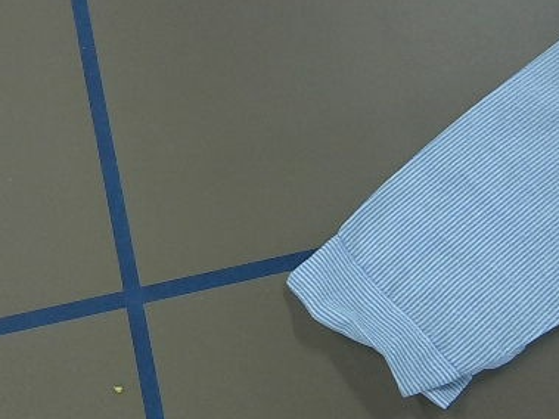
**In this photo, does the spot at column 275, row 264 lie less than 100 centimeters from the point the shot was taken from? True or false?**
true

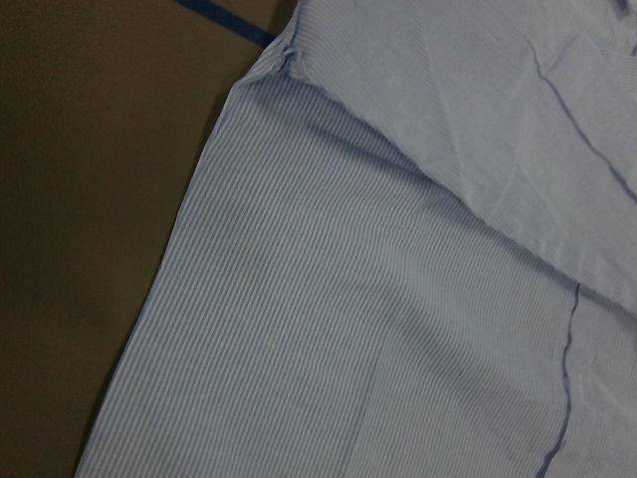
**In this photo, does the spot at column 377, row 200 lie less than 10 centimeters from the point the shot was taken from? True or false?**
false

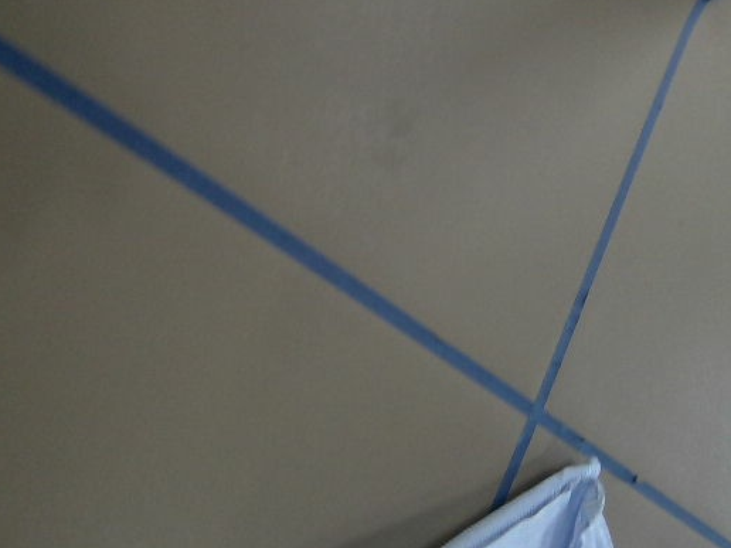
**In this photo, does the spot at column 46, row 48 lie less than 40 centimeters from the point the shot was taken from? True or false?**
true

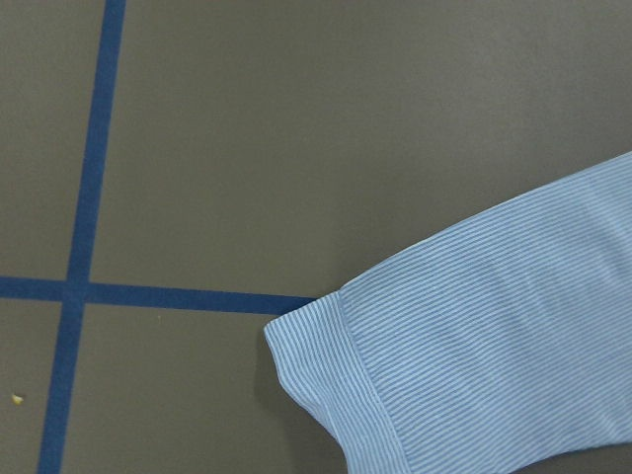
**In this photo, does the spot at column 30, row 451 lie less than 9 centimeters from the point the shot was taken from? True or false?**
false

